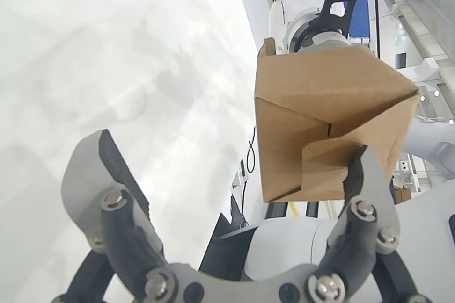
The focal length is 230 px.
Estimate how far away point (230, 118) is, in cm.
52.8
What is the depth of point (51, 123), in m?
0.206
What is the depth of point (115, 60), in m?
0.271
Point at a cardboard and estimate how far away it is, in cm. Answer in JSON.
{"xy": [321, 104], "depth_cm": 11.4}
